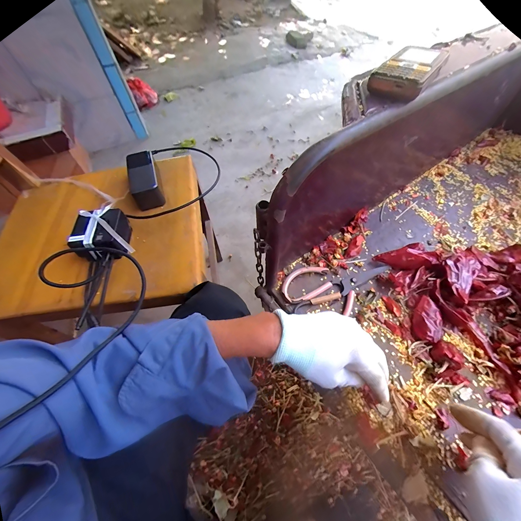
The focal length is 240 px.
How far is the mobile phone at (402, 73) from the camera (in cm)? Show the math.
Opposite edges: (367, 89), (448, 51)
Physical size parallel to the image plane ≈ 10.7 cm
Size in the image = √((448 - 367)² + (89 - 51)²) = 89 px
Distance from the camera = focal length × physical size / size in the image = 240 × 10.7 / 89 = 28.9 cm
